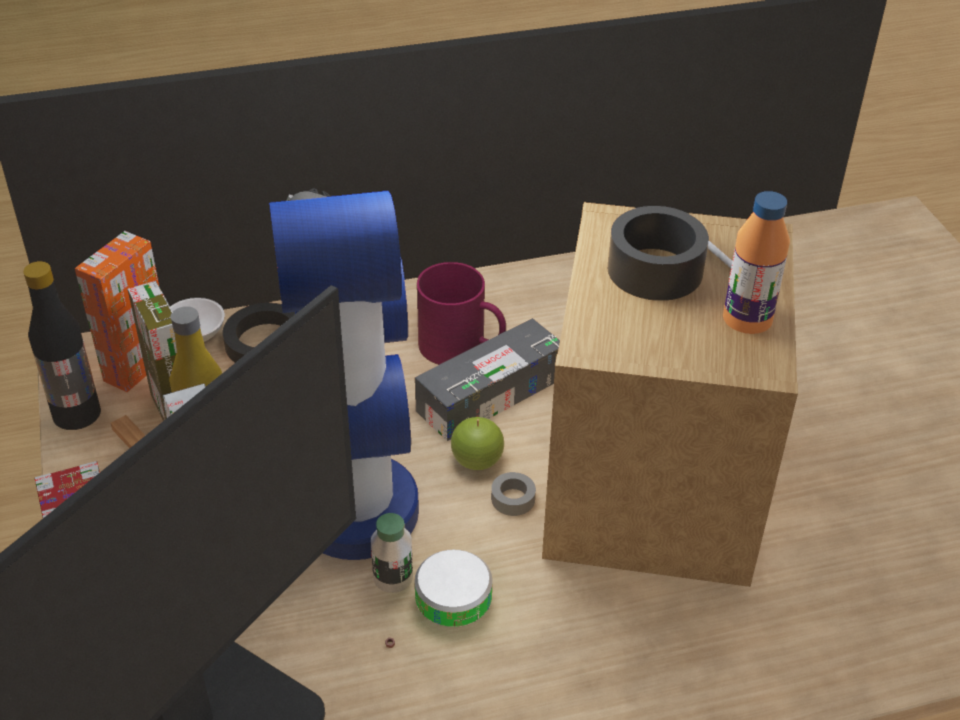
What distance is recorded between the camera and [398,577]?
1405mm

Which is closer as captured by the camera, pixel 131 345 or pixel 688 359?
pixel 688 359

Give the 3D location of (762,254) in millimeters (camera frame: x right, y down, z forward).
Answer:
(272, -101, 1232)

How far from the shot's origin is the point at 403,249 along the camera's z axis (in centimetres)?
206.9

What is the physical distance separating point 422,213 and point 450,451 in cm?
56.9

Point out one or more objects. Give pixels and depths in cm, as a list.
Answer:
- box (487, 377): 159.5 cm
- can (453, 588): 138.3 cm

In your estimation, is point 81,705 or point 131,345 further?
point 131,345

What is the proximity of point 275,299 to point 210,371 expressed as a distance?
2.031ft

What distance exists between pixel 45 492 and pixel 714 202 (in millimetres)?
1236

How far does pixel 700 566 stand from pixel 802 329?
478 millimetres

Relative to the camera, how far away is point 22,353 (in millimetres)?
3039

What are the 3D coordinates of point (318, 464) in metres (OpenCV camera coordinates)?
(-0.157, 0.102, 1.247)

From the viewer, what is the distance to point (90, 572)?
100.8 centimetres

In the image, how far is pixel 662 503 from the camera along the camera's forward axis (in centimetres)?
136.6

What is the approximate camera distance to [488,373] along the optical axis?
1600 millimetres

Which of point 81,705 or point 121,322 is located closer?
point 81,705

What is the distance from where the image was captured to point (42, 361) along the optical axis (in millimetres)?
1528

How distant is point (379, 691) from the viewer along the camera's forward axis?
132.7cm
